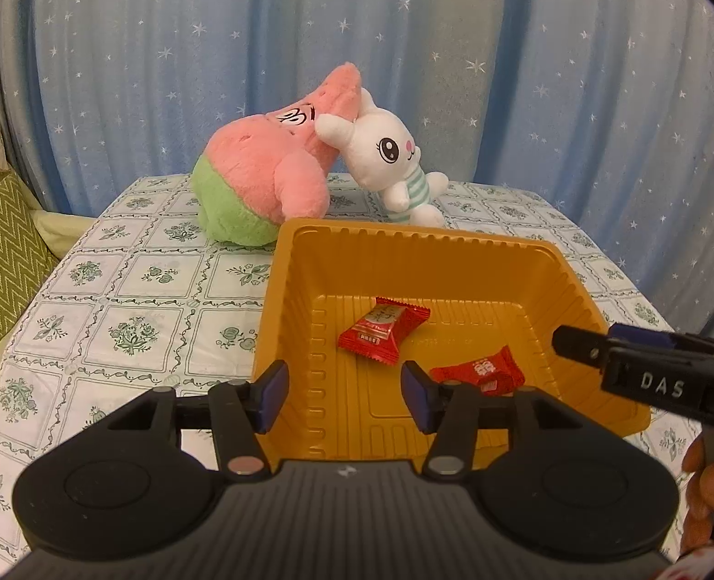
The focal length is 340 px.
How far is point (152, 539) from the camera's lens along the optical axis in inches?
1.40

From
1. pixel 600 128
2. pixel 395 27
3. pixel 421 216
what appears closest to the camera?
pixel 421 216

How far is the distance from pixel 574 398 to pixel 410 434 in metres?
0.148

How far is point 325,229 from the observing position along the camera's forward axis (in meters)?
0.280

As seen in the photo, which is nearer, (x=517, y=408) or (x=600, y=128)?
(x=517, y=408)

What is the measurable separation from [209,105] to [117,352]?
23.45 inches

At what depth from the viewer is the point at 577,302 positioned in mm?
257

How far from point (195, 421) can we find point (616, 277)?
0.539 meters

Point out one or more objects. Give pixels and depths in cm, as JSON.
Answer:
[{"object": "patterned counter", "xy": [140, 297], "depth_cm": 28.1}, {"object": "pink plush", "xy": [269, 164], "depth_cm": 29.9}, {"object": "orange tray", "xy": [580, 288], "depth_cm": 26.2}]

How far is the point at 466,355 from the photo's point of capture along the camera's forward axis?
277 millimetres

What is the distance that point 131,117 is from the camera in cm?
61.5

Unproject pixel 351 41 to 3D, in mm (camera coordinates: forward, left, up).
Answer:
(516, 6, 462)

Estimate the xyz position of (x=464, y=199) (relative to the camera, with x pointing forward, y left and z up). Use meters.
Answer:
(0.535, -0.179, 0.150)

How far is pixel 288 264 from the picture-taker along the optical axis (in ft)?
0.779

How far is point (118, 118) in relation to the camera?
61.9cm

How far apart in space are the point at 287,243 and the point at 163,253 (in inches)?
7.15

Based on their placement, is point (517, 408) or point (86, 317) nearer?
point (517, 408)

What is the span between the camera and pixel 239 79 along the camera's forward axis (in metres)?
0.587
